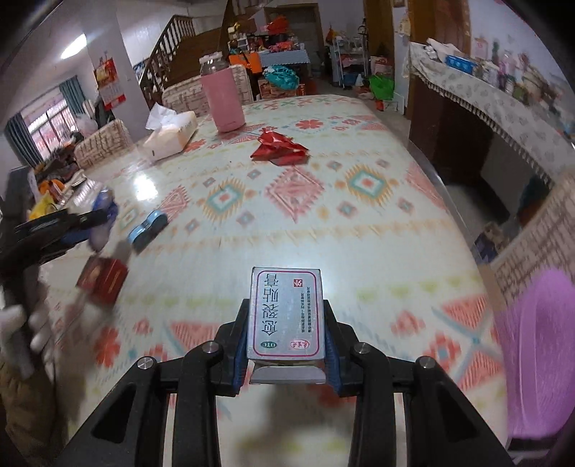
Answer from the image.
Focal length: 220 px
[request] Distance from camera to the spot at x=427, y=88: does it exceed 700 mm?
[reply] Yes.
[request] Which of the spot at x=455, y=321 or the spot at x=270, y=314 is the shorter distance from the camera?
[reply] The spot at x=270, y=314.
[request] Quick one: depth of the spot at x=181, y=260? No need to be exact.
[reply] Around 226 mm.
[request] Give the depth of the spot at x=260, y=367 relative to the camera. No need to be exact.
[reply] Around 90 mm.
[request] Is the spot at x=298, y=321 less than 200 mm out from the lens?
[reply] Yes.
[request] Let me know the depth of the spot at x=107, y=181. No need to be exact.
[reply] Around 446 mm.
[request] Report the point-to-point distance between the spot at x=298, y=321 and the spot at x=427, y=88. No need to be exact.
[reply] Around 1551 mm.
